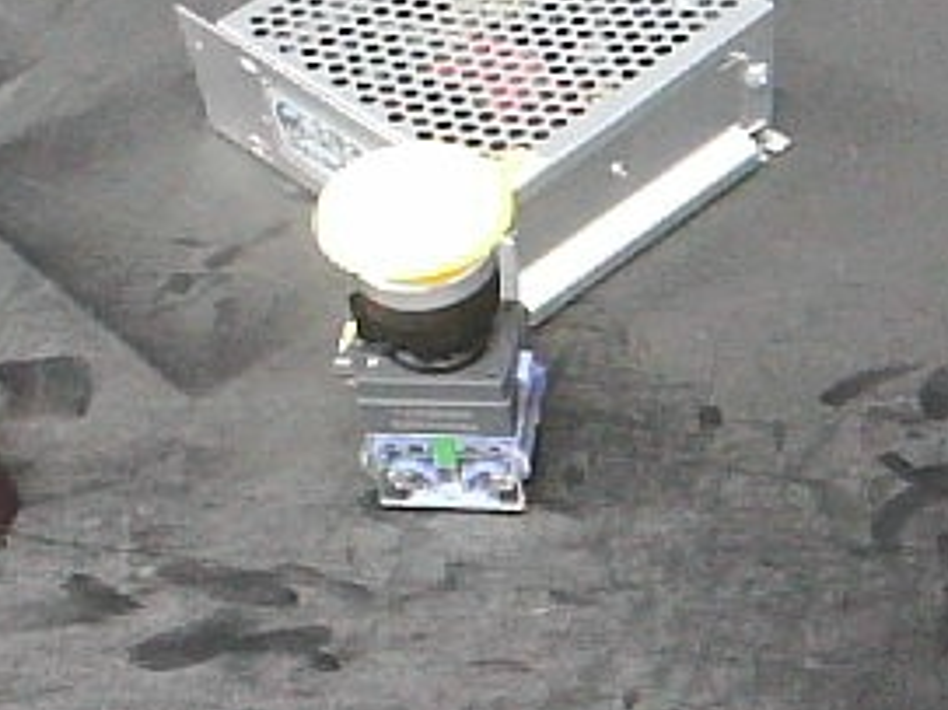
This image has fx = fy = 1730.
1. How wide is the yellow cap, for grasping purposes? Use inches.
The yellow cap: about 1.5 in.
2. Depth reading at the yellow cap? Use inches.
About 13.1 in from the camera.
